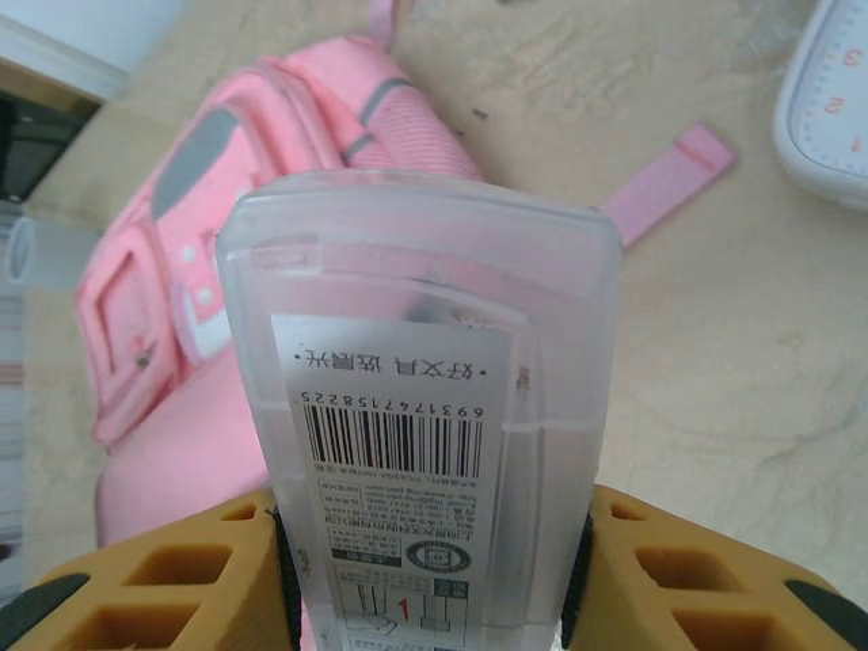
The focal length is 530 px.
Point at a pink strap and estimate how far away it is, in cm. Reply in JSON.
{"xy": [665, 182], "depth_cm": 24.8}
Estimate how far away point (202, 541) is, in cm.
7.2
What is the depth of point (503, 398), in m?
0.061
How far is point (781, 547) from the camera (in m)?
0.208
